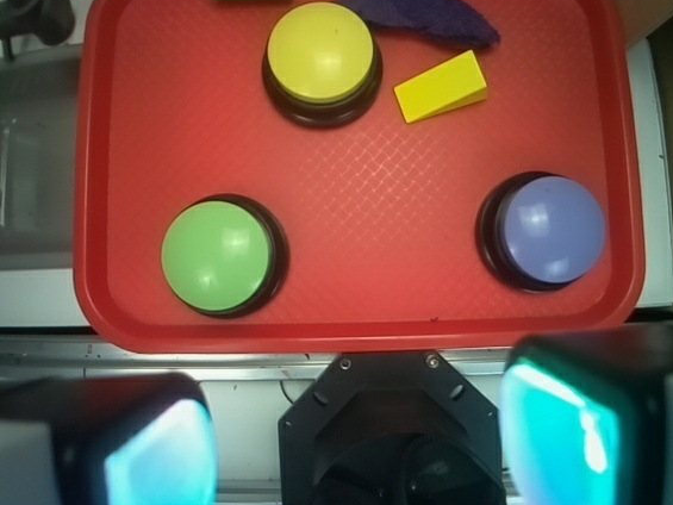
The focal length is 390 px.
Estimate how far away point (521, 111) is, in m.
0.291
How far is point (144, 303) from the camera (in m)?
0.275
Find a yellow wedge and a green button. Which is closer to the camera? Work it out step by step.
Yellow wedge: at (443, 86), depth ≈ 27.9 cm
Green button: at (218, 257), depth ≈ 24.3 cm
Comparison: 24.3 < 27.9
Answer: green button
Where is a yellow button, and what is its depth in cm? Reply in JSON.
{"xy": [321, 51], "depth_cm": 25.1}
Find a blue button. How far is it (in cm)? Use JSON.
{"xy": [550, 228], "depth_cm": 25.0}
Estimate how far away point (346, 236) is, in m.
0.282
